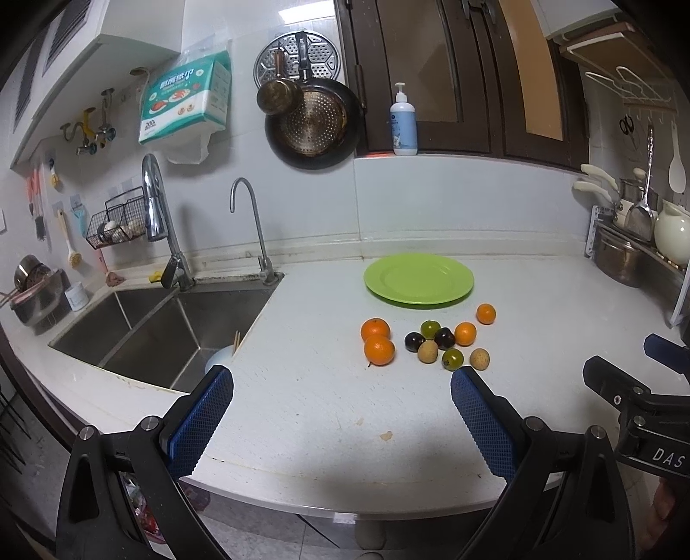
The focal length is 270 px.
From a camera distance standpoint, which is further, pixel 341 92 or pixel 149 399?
pixel 341 92

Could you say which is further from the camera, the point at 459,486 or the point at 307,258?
the point at 307,258

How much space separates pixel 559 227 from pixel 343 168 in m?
0.632

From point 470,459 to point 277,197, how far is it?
0.650 metres

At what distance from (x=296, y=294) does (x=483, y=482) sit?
1.481ft

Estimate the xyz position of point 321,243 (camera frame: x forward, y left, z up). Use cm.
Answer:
(66.3, 5.1, 12.4)

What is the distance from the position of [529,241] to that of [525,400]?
0.525 meters

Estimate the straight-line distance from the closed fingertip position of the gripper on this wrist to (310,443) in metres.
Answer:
0.164

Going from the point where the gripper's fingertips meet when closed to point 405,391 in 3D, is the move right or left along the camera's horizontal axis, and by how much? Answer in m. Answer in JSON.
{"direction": "right", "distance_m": 0.074}

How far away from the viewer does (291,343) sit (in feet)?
1.281

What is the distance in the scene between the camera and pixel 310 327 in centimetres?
42.6

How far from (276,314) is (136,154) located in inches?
28.78

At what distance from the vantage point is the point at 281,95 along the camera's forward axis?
41.4cm

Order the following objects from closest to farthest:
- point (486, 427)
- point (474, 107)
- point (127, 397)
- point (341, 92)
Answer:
point (486, 427) < point (127, 397) < point (341, 92) < point (474, 107)

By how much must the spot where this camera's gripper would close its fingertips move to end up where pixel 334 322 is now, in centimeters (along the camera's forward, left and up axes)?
(30.0, 1.1, -1.4)

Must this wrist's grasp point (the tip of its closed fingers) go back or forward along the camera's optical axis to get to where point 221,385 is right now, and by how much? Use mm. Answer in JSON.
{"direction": "back", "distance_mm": 38}

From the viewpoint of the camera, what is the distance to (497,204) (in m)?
0.564

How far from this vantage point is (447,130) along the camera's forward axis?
55.1 centimetres

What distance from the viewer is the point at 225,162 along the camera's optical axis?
0.579 metres

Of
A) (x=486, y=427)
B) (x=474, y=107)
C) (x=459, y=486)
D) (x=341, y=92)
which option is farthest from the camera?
(x=474, y=107)

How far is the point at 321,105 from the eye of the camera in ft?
1.515

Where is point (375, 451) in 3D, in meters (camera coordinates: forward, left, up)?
(0.224, -0.033, -0.155)

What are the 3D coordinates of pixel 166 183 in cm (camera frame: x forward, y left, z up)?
(61.3, 52.3, 32.4)

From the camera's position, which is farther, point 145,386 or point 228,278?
point 228,278

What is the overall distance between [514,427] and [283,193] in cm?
65.4

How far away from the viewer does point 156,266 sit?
2.471 ft

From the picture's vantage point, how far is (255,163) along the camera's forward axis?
0.579 metres
